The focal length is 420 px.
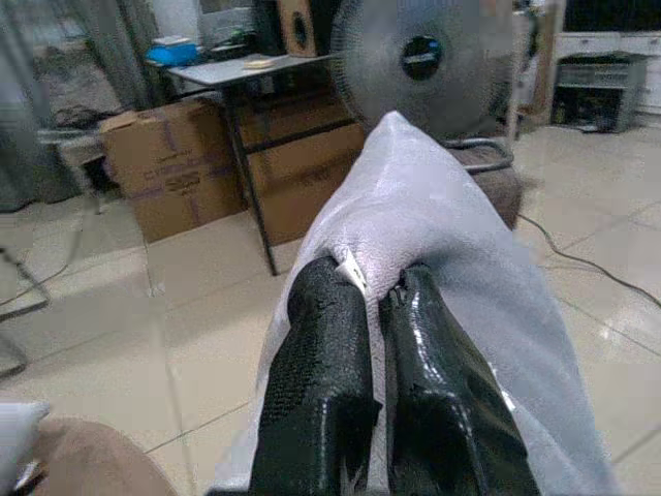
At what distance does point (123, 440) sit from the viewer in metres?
0.65

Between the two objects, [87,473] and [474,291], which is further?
[87,473]

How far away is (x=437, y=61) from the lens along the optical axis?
0.97 m

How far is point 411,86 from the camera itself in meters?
1.01

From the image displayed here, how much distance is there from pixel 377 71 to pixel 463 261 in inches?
39.64

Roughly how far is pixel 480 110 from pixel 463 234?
107.8 centimetres

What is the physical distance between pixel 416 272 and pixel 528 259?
0.08 m

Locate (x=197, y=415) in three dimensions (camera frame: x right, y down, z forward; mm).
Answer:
(-345, 430, 1075)

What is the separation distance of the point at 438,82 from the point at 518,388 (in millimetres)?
1008

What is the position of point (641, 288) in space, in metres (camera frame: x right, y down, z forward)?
(0.882, 0.119, 1.202)

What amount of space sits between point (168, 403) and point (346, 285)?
1.20 meters

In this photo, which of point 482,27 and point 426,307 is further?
point 482,27

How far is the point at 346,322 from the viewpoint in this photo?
69 mm

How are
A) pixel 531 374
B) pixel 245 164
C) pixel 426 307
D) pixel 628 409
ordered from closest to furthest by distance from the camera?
pixel 426 307, pixel 531 374, pixel 628 409, pixel 245 164

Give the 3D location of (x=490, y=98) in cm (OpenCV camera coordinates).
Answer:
(39.3, -37.2, 105.5)

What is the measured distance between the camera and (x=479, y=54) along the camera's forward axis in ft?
3.27

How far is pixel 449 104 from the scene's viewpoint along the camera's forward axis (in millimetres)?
1051

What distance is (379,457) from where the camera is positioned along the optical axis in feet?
0.22

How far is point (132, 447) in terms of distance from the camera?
2.101 ft

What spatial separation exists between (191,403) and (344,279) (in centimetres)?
116.7

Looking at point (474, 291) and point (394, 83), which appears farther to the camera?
point (394, 83)

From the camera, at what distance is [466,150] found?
47.36 inches

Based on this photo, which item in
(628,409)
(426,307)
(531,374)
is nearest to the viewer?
(426,307)
